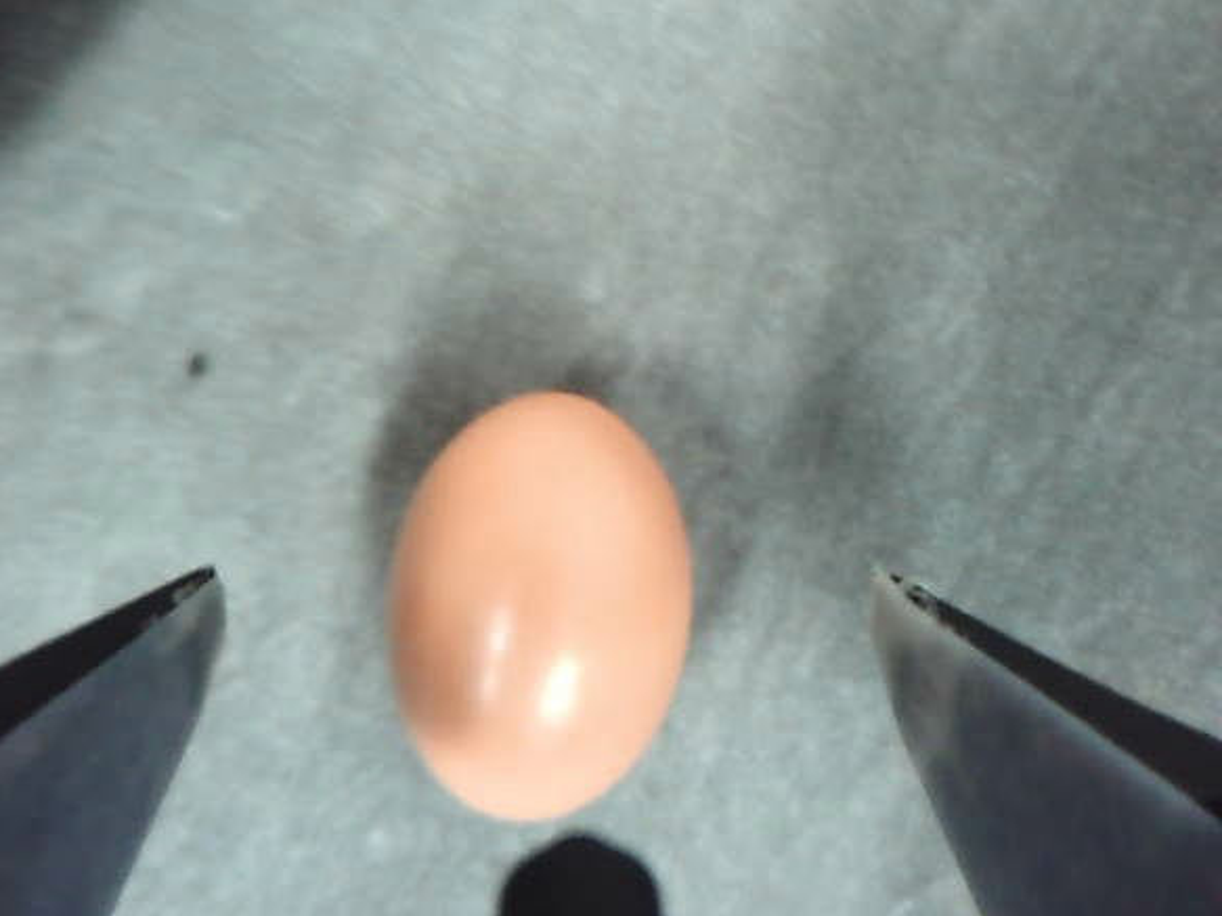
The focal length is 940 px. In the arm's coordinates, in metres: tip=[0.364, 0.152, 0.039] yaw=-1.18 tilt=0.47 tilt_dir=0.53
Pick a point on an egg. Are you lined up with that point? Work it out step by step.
Egg: pixel (541, 606)
Spot straight below the gripper: (567, 594)
Error right in the image ≈ -0.002 m
Error up in the image ≈ 0.000 m
Image right, in the arm's axes = (cos(yaw), sin(yaw)) = (cos(-1.18), sin(-1.18)) = (0.381, -0.925)
Image up, in the arm's axes = (-sin(yaw), cos(yaw)) = (0.925, 0.381)
Move = error right × image right + error up × image up = -0.002 × (0.381, -0.925) + 0.000 × (0.925, 0.381) = (-0.001, 0.002) m
Goal = tip + move = (0.364, 0.152) + (-0.001, 0.002) = (0.363, 0.154) m
Distance to move = √((-0.001)² + 0.002²) = 0.002 m
Lined up (within 0.02 m)? 0.002 < 0.02, so yes
